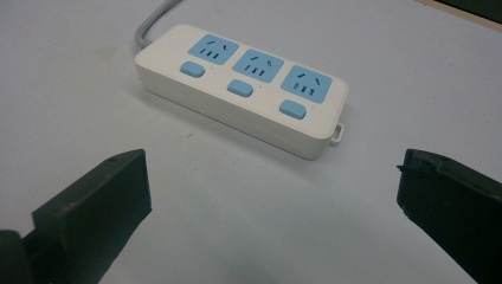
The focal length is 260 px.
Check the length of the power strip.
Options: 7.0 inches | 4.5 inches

7.0 inches

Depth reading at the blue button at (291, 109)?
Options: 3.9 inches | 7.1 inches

7.1 inches

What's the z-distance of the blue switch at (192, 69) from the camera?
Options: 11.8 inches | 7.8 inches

7.8 inches

